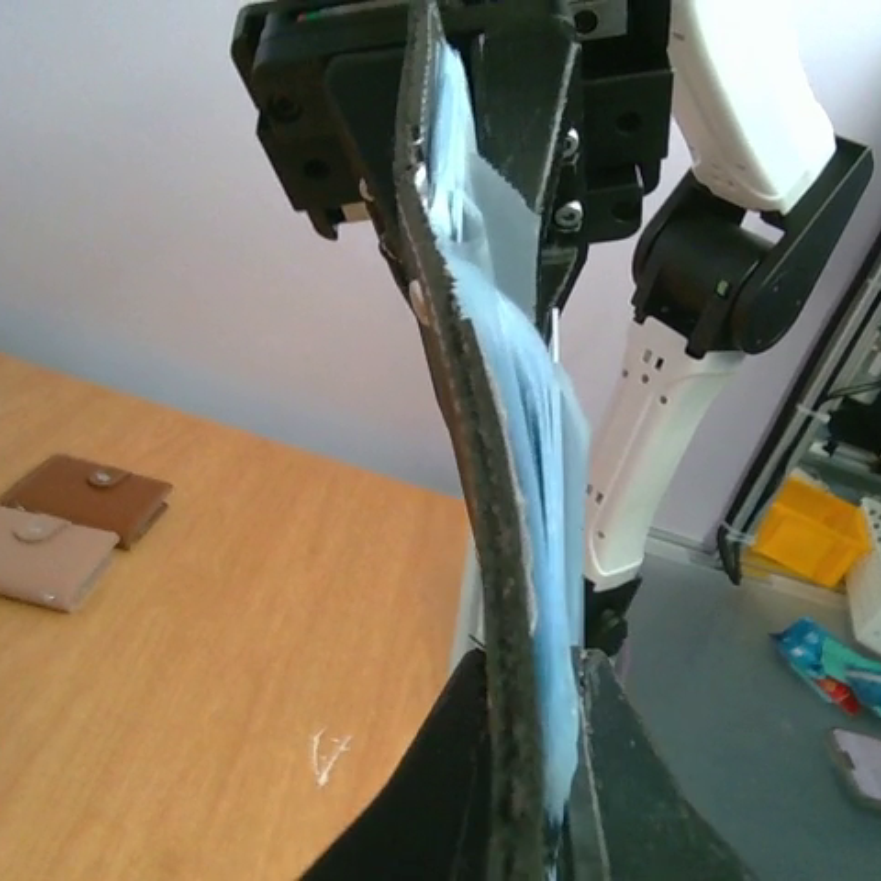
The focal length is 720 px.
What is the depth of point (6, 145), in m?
0.708
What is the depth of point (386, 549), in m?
0.707
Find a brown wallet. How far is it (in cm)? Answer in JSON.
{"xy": [92, 498], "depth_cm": 60.1}
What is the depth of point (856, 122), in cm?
70.2
